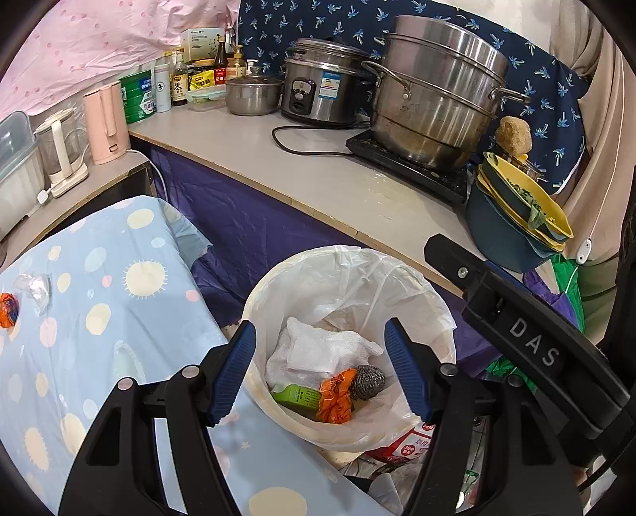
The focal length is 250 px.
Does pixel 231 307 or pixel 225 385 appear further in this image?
pixel 231 307

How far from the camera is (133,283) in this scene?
25.4 centimetres

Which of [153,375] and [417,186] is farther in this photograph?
[417,186]

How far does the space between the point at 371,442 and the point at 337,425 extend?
71 mm

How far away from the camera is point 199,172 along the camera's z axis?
1.862 feet

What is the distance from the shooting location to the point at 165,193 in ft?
2.011

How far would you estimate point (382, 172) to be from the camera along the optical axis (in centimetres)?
49.1

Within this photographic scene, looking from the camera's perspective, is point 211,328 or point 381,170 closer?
point 211,328

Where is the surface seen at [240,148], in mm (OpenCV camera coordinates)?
(-168, -234, 469)

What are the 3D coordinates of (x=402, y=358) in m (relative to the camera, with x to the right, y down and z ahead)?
(0.035, 0.042, 0.091)

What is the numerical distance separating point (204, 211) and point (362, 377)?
612 millimetres

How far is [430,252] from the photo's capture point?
0.423 ft

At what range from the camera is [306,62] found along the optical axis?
49.0 cm

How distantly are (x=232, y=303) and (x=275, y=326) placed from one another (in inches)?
25.75

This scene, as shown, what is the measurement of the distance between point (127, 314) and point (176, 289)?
76mm

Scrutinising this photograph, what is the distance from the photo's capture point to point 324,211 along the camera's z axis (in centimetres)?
36.2

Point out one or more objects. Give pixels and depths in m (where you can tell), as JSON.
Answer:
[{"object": "clear plastic scrap", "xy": [33, 287]}, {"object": "green carton", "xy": [296, 397], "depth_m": 0.309}, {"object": "white paper towel", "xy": [322, 349], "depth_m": 0.358}, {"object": "bin", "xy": [336, 397], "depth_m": 0.324}, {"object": "steel scourer", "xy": [367, 381], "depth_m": 0.343}, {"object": "rice cooker", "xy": [322, 87], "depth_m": 0.524}]

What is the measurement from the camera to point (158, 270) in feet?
0.924
